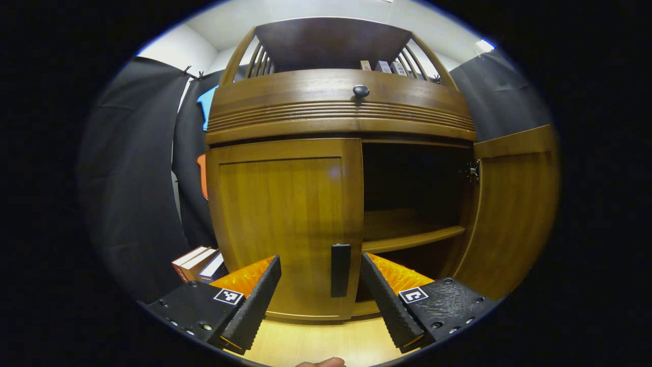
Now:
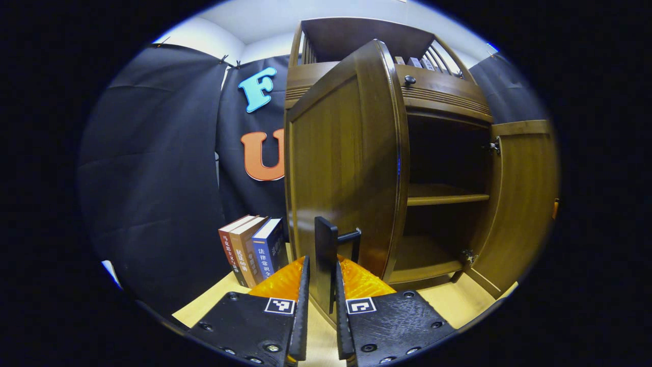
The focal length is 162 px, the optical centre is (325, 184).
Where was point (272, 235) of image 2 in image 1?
[216, 273]
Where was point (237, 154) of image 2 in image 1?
[193, 177]
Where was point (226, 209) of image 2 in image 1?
[189, 232]
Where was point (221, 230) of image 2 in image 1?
[174, 263]
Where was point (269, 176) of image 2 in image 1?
hidden
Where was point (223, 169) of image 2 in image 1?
[182, 192]
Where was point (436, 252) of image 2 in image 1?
hidden
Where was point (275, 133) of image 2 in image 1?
hidden
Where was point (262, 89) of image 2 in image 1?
hidden
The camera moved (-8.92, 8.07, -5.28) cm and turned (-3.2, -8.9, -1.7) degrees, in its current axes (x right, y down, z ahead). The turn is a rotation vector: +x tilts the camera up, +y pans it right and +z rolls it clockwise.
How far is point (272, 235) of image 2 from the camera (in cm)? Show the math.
In image 1: (216, 273)
Lens distortion: too large to triangulate
Depth ~ 40.1 cm
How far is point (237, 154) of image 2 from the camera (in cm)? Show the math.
In image 1: (193, 177)
Lens distortion: too large to triangulate
Depth ~ 77.1 cm
